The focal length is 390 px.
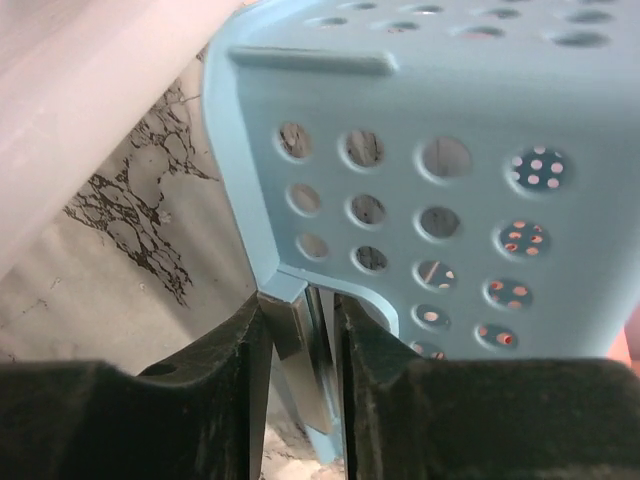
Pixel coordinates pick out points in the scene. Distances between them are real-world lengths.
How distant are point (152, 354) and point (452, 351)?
115mm

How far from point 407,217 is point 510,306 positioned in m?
0.035

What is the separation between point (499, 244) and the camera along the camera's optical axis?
8.6 centimetres

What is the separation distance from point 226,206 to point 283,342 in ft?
0.262

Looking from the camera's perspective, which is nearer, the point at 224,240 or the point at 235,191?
the point at 235,191

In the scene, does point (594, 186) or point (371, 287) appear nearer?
point (594, 186)

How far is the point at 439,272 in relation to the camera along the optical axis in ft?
0.337

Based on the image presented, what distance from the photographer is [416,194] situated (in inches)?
3.43

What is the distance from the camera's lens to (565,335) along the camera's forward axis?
9.4cm

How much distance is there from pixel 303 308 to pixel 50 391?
0.089 m

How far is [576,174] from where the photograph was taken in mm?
71

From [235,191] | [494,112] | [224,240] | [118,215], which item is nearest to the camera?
[494,112]

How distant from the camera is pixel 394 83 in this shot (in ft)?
0.249

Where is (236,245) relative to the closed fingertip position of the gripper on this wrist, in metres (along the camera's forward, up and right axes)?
(0.038, 0.018, -0.035)

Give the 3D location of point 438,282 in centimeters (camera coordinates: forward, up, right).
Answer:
(10.6, -1.1, 3.1)

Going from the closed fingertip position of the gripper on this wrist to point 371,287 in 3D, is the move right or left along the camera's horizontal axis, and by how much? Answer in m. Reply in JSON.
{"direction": "right", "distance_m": 0.020}

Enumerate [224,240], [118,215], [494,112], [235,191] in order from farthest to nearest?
[224,240] > [118,215] > [235,191] > [494,112]

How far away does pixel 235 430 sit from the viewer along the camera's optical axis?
0.077 m

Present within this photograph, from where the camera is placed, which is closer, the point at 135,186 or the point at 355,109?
the point at 355,109

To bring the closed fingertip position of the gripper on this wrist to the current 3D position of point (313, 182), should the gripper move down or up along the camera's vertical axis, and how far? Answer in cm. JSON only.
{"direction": "up", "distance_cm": 3.4}

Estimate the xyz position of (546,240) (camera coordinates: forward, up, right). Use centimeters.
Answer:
(8.1, 0.0, 4.7)

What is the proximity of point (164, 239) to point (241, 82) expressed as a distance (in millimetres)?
96

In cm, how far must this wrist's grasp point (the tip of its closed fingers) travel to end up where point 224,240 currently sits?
5.6

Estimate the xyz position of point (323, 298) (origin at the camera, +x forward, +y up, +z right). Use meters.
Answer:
(0.125, -0.018, 0.000)

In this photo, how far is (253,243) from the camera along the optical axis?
0.367ft

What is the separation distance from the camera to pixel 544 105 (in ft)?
0.222

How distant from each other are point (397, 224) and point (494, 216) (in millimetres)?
22
